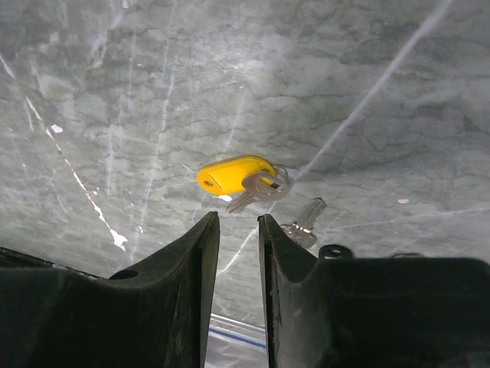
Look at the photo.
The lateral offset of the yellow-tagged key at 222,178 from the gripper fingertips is 1.3 cm to the left.
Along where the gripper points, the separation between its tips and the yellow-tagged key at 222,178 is 2.7 cm.
